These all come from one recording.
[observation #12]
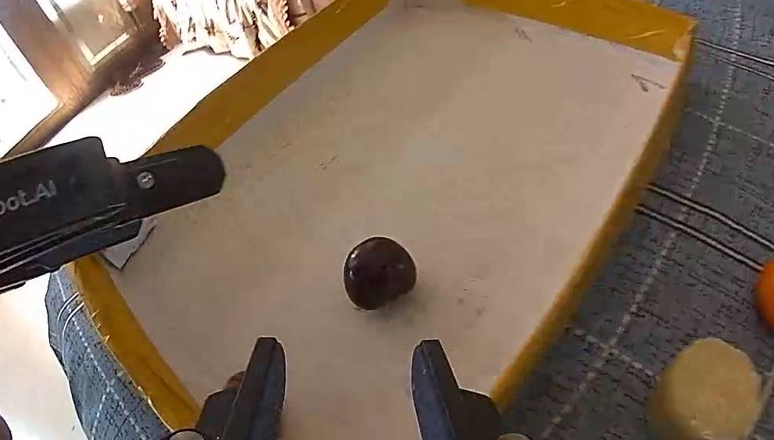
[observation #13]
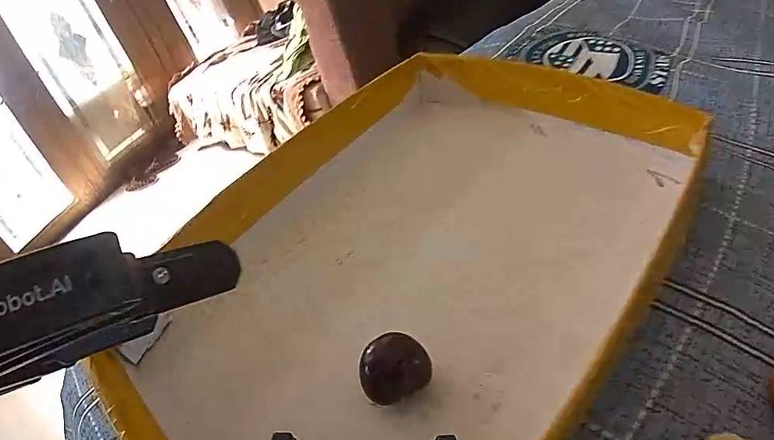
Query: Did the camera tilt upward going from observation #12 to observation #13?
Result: Yes
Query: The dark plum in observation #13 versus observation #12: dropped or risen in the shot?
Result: Dropped
